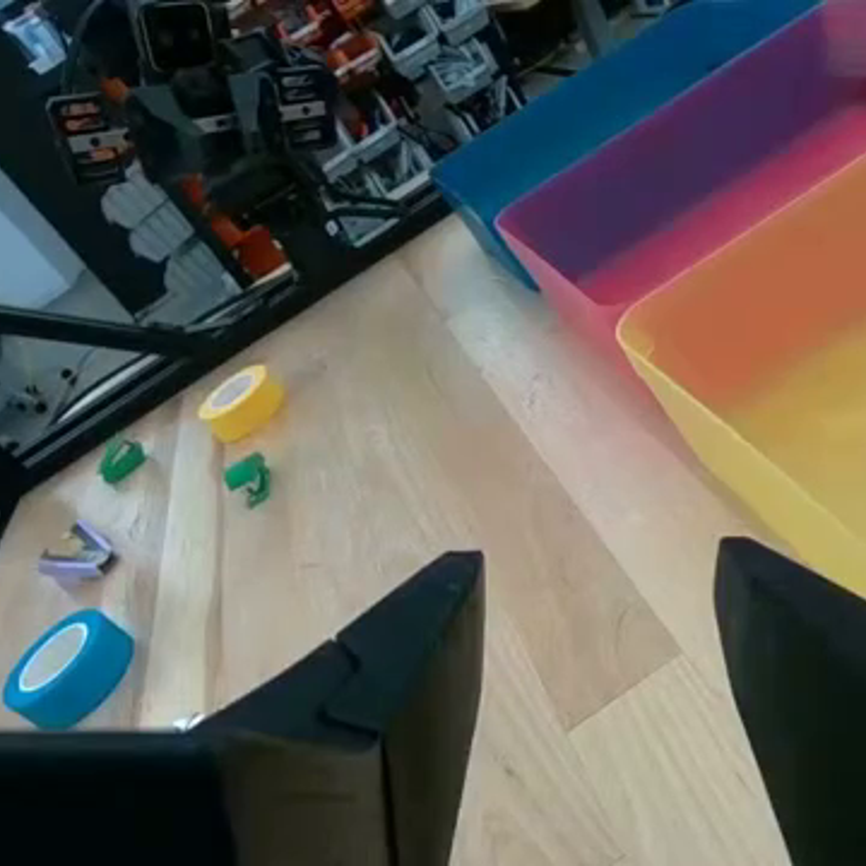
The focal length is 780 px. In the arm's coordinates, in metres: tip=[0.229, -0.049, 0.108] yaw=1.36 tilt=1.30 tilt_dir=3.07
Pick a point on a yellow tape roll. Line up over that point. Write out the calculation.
Yellow tape roll: pixel (239, 407)
Going straight down, the gripper lands at: (793, 864)
Gap right in the image ≈ -0.233 m
Gap up in the image ≈ 0.280 m
Image right, in the arm's axes = (cos(yaw), sin(yaw)) = (cos(1.36), sin(1.36)) = (0.209, 0.978)
Image up, in the arm's axes = (-sin(yaw), cos(yaw)) = (-0.978, 0.209)
Move = gap right × image right + gap up × image up = -0.233 × (0.209, 0.978) + 0.280 × (-0.978, 0.209) = (-0.323, -0.169) m
Target = tip + move = (0.229, -0.049) + (-0.323, -0.169) = (-0.094, -0.218) m
Distance to move = √((-0.323)² + (-0.169)²) = 0.365 m
Already lined up (within 0.02 m)? 0.365 ≥ 0.02, so no
